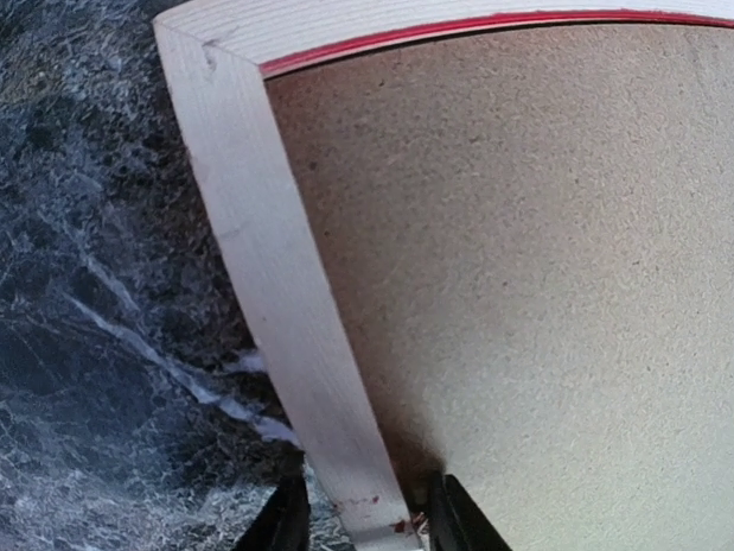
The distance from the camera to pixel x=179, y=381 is 8.7cm.
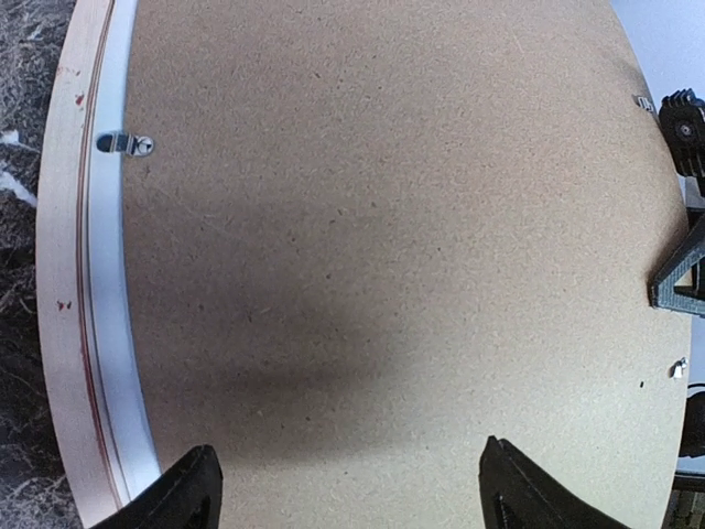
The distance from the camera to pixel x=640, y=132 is 17.6cm.
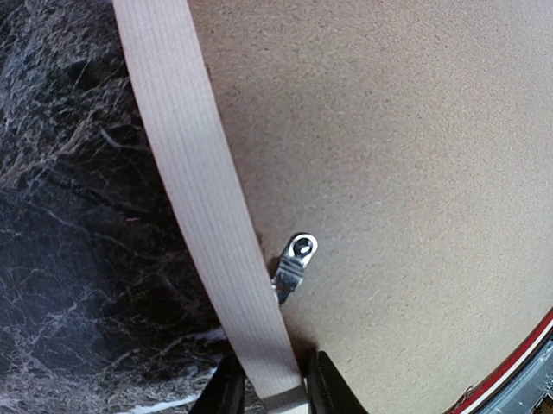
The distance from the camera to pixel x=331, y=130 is 7.8cm.
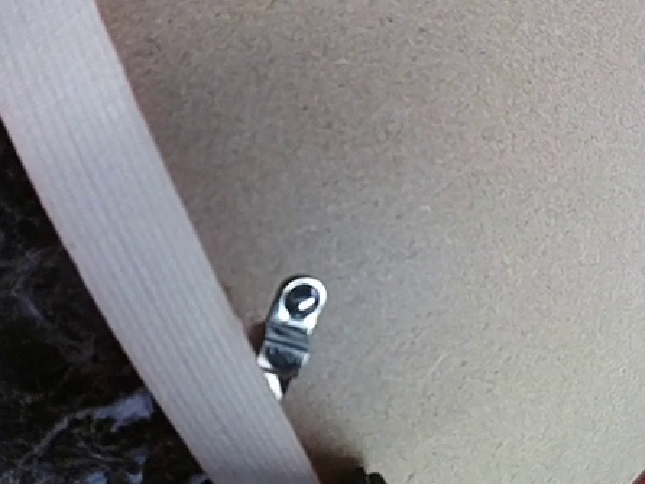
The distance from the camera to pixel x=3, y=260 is 6.6cm.
